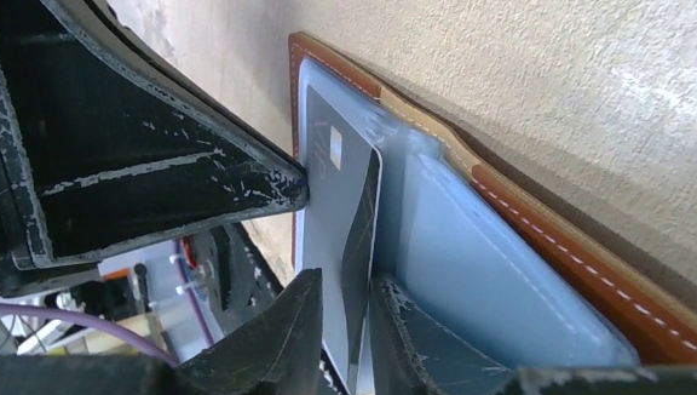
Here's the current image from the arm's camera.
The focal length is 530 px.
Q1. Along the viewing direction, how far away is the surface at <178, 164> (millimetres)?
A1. 158 millimetres

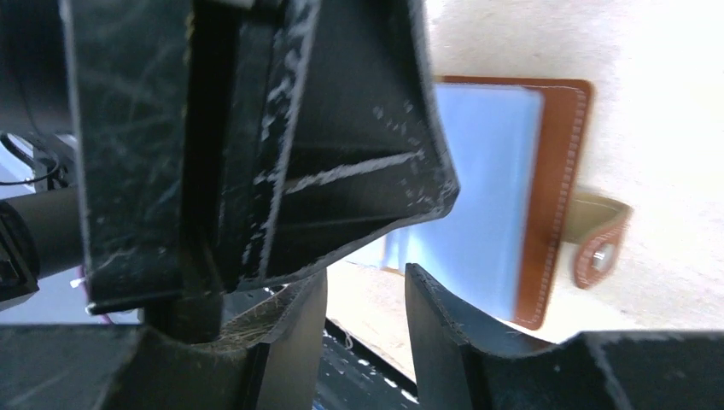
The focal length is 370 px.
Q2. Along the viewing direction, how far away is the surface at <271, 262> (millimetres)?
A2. 76 millimetres

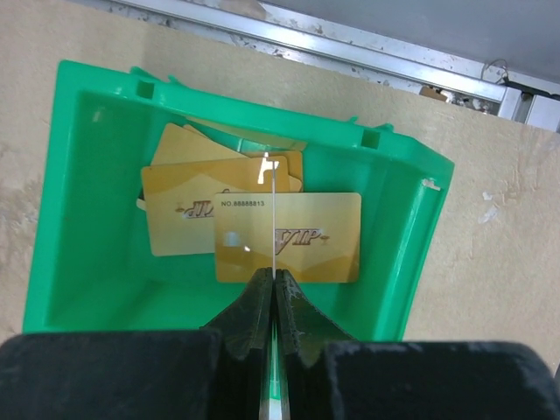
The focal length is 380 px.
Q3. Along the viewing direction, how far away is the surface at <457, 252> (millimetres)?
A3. 235 millimetres

